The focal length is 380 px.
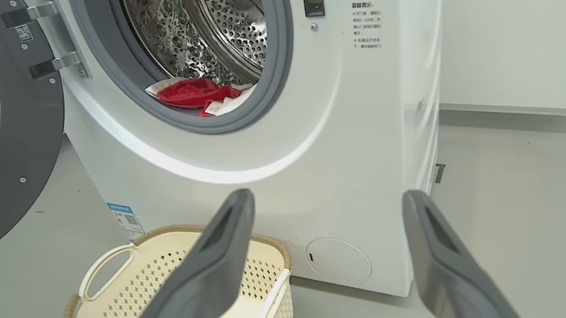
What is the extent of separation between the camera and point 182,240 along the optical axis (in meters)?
0.646

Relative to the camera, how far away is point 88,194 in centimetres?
110.7

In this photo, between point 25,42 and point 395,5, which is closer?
point 395,5

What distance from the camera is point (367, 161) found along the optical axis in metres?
0.476

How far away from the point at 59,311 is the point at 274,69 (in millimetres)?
635

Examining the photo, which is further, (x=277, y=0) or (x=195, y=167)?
(x=195, y=167)

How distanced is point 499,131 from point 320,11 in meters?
0.811

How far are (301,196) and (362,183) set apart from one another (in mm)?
97

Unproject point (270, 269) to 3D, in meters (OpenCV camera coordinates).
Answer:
(-0.022, 0.179, 0.612)

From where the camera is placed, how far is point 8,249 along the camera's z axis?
3.094ft

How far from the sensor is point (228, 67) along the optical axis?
0.770m

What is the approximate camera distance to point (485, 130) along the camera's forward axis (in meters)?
1.029

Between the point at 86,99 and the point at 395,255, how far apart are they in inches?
21.17

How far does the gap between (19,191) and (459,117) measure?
3.488 feet

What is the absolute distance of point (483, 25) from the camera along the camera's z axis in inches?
34.41

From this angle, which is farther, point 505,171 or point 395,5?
point 505,171

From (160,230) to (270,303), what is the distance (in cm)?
27.3

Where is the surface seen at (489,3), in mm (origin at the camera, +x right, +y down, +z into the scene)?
(456, -346, 849)

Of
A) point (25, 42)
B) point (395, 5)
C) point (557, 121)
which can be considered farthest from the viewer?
point (557, 121)

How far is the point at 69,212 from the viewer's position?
41.11 inches

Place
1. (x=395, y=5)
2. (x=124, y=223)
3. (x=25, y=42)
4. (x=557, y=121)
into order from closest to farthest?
(x=395, y=5) → (x=25, y=42) → (x=124, y=223) → (x=557, y=121)

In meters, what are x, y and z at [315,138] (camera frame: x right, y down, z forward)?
(0.040, -0.026, 0.487)

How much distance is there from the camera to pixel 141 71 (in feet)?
2.036
